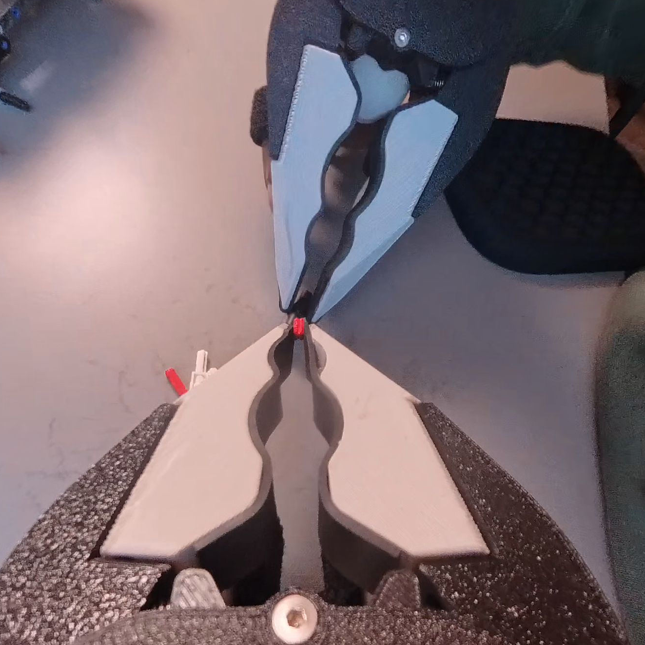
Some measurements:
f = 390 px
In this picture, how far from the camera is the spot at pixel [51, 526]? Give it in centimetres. Around 6.2 cm.
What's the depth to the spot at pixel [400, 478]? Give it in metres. 0.075 m.
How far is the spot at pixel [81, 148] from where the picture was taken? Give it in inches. Depth: 8.8 in.
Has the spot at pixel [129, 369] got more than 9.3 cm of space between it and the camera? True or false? True
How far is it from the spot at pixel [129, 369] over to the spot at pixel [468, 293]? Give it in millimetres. Looks like 200 mm.
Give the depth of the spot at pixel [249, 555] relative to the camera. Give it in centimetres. It's 6.5 cm away.
